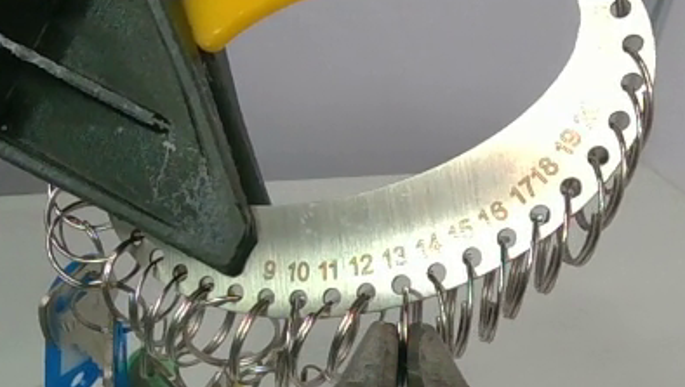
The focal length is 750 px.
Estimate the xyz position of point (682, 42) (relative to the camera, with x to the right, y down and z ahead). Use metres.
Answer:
(0.363, -0.162, 0.779)

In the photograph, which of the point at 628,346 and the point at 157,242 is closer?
the point at 157,242

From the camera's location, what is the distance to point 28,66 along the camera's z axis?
0.627 feet

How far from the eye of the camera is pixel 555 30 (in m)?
0.814

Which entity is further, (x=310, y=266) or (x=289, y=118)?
(x=289, y=118)

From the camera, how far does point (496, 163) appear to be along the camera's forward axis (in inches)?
5.97

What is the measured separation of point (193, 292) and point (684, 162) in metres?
0.738

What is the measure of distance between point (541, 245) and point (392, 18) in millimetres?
628

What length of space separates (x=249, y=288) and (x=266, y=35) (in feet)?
1.875

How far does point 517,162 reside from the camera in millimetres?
149

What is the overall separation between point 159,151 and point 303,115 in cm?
58.9

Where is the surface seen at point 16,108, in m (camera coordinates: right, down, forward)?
(-0.079, -0.020, 0.191)

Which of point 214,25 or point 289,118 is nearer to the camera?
point 214,25

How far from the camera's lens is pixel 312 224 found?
0.165 m

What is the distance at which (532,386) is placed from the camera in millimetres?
498

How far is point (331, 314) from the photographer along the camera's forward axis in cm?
15.2

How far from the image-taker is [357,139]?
2.612 feet

